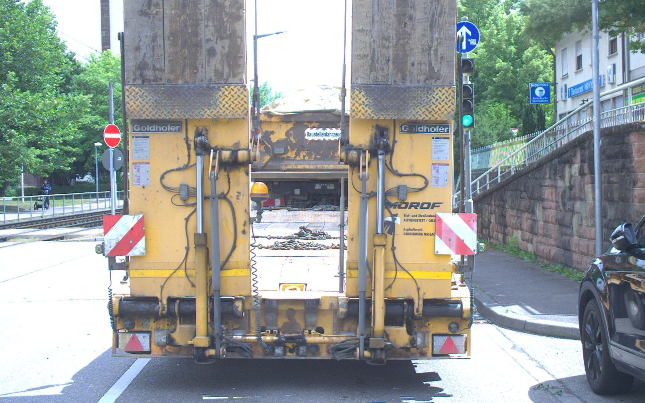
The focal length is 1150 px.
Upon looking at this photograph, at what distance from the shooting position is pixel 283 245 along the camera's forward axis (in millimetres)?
11166

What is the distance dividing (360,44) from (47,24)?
5068cm

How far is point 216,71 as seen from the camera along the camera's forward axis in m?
7.57

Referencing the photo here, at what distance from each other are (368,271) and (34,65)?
5341cm

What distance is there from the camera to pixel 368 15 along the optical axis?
7595mm

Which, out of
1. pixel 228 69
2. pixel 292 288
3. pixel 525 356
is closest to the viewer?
pixel 228 69

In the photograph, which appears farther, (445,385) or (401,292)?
(445,385)

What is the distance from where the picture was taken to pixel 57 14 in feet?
192

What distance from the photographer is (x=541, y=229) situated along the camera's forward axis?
1761 centimetres

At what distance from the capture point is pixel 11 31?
5407cm

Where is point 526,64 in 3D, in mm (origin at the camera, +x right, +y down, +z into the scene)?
(13544, -8683, 75503)

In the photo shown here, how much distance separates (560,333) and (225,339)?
166 inches

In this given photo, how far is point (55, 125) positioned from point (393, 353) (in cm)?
5301

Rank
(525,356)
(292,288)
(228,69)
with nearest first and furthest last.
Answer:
(228,69), (292,288), (525,356)

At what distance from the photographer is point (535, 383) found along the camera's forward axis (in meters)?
8.63

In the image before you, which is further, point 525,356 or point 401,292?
point 525,356

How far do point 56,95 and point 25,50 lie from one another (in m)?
3.23

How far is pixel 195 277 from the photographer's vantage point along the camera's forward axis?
7809 mm

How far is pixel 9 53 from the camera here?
2227 inches

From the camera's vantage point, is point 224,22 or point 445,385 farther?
point 445,385

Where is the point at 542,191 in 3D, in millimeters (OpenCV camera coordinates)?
(3387, -94, 17579)

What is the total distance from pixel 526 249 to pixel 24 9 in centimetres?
4240

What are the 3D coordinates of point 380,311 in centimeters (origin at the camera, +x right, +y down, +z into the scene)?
(40, 76, 767)
